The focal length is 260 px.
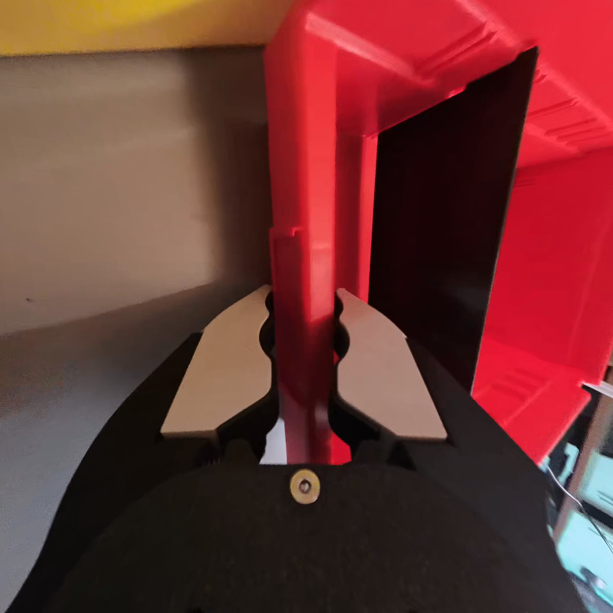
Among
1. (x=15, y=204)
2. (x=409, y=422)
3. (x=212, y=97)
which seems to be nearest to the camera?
(x=409, y=422)

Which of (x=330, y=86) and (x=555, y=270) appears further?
(x=555, y=270)

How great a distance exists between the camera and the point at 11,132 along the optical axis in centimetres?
8.3

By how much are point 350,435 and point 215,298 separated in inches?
3.64

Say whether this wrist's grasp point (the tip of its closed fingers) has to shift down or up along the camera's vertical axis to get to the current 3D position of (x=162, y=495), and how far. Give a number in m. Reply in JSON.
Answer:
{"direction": "down", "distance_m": 0.043}

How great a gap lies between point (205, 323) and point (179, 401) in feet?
0.219

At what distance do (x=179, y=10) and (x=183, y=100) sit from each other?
0.098ft

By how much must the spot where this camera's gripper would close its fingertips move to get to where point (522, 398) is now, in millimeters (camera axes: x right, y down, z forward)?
(177, 83, 66)

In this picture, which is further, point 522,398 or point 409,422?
point 522,398

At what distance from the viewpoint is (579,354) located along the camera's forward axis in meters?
0.243

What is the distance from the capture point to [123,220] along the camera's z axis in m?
0.104

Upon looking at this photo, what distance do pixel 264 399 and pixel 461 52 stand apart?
13.5 centimetres

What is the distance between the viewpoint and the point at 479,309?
118mm

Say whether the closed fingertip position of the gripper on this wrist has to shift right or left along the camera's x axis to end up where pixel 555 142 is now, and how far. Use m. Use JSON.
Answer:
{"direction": "right", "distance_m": 0.183}

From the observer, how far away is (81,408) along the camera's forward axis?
110mm

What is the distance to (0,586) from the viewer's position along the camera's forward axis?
10.8 centimetres

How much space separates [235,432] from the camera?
6.5cm

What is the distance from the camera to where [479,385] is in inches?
8.80

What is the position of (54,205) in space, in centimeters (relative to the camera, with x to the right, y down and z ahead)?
(-9.0, -3.6, 9.2)

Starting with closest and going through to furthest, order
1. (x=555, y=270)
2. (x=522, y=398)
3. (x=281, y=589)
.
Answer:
(x=281, y=589)
(x=522, y=398)
(x=555, y=270)

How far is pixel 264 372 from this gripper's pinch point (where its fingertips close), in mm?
72

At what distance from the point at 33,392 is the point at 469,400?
0.509ft

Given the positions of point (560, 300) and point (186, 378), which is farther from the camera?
point (560, 300)

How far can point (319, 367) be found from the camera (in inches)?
4.29

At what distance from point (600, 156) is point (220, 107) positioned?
29.8 centimetres

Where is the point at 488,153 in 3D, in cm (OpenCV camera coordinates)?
(7.5, -6.4, 10.6)

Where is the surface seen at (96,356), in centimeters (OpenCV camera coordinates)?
(-8.9, 2.1, 10.9)
